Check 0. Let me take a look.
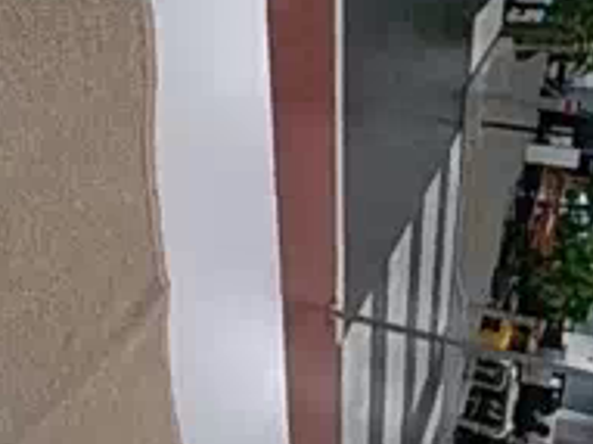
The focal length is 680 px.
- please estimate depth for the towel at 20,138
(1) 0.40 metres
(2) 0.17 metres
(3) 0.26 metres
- 3
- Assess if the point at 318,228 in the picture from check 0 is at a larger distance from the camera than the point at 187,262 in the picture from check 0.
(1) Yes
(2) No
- 1
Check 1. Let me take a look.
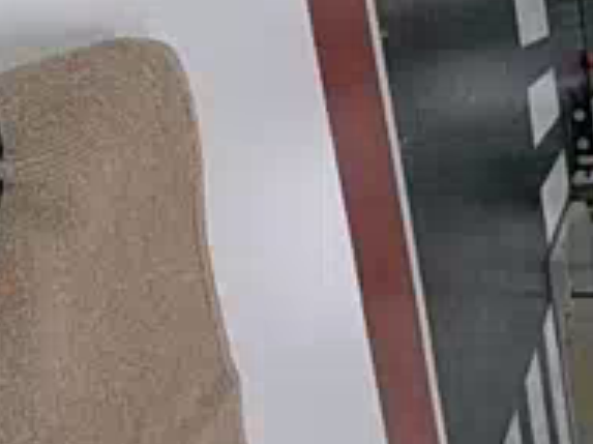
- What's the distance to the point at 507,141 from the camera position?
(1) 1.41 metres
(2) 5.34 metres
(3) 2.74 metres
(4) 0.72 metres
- 2
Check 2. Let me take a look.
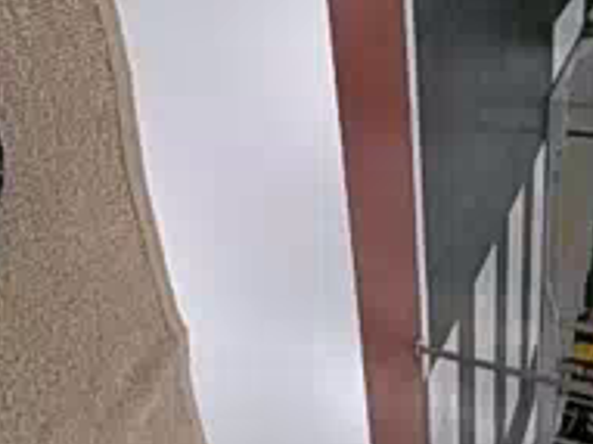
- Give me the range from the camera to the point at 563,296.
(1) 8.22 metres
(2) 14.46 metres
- 1
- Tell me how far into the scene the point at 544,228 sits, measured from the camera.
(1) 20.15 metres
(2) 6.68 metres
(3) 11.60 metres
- 2
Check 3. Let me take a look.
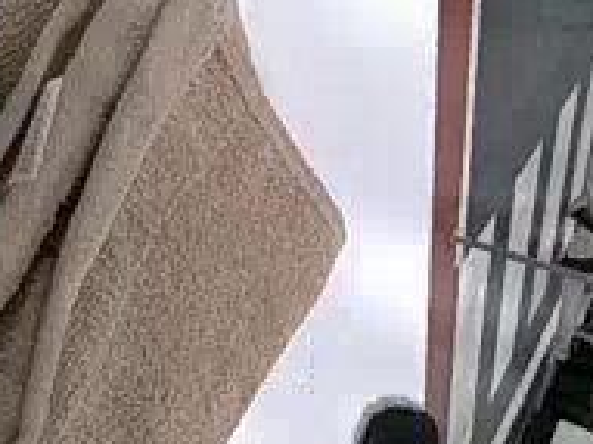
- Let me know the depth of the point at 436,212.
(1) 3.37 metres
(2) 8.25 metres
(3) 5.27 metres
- 1
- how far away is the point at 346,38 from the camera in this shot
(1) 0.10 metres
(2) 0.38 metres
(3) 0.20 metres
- 2
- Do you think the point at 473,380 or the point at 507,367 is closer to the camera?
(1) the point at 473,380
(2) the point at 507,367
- 1
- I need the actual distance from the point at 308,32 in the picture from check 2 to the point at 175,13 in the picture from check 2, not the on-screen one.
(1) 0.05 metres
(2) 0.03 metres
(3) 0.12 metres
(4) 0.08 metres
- 3
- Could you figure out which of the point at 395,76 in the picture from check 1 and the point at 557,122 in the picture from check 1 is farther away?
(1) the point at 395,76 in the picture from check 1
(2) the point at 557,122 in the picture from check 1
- 2
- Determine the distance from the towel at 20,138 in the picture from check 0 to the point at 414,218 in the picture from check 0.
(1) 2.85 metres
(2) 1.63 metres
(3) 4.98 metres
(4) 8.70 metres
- 3
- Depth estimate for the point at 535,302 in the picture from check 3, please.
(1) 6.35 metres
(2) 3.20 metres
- 1
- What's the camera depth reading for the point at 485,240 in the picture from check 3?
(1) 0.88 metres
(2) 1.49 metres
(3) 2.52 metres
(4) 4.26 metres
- 4
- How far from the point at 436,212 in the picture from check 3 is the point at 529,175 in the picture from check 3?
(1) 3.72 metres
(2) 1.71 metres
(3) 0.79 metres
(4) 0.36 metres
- 2
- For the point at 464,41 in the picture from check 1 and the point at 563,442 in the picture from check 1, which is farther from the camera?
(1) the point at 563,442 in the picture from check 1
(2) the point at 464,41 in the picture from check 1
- 1
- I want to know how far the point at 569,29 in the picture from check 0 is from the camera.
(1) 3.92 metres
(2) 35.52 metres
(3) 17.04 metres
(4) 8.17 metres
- 4
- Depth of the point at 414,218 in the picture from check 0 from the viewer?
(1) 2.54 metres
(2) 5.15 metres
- 2
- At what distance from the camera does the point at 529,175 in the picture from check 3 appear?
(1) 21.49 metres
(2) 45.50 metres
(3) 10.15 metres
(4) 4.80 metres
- 4
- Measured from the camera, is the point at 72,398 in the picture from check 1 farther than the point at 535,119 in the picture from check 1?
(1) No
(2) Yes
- 1
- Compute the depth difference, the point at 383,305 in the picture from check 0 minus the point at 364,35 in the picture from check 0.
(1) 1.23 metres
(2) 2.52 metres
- 1
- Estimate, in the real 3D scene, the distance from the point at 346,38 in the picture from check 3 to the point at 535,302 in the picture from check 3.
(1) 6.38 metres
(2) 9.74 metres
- 1
